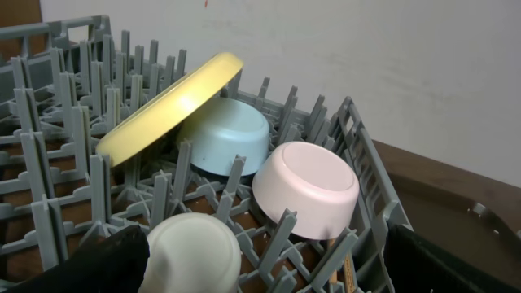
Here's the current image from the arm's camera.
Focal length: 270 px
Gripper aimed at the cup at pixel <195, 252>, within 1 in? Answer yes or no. no
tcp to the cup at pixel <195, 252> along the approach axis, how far The cup at pixel <195, 252> is 3.5 cm ahead.
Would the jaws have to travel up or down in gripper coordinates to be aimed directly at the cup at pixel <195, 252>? Move down.
